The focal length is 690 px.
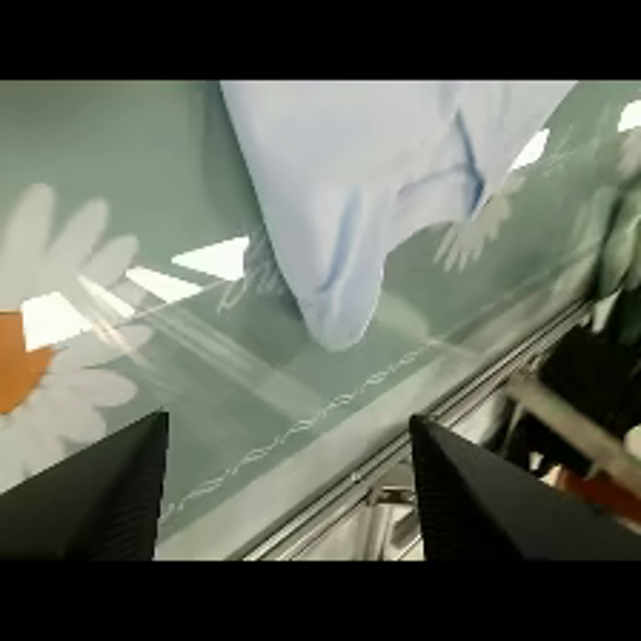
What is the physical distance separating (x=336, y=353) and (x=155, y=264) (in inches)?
5.80

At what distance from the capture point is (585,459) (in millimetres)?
618

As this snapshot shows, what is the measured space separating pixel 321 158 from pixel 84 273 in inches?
4.66

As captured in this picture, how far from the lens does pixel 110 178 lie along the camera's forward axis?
0.725 ft

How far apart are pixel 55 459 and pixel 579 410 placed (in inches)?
19.17

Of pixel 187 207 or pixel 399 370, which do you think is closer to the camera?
pixel 187 207

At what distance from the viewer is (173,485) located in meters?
0.311

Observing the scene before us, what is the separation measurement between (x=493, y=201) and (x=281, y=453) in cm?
21.7

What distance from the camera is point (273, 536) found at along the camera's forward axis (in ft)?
1.319

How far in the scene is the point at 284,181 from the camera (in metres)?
0.282

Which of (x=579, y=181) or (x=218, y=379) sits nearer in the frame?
(x=218, y=379)

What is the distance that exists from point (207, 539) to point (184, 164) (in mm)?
199

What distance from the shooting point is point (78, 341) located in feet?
0.776

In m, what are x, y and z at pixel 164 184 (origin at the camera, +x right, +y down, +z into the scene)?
(-0.046, -0.051, 0.239)

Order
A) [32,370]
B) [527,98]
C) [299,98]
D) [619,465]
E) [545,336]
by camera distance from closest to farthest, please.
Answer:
1. [32,370]
2. [299,98]
3. [527,98]
4. [619,465]
5. [545,336]

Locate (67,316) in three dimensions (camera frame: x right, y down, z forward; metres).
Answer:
(-0.077, -0.005, 0.229)

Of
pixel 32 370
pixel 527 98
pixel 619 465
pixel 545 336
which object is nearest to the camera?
pixel 32 370

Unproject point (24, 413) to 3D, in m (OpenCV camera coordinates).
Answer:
(-0.092, 0.028, 0.231)

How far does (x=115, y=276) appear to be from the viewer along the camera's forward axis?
0.238 metres

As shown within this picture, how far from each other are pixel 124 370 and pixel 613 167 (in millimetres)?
520

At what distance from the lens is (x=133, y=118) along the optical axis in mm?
219

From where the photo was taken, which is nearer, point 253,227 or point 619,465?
point 253,227

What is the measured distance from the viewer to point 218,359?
0.298m
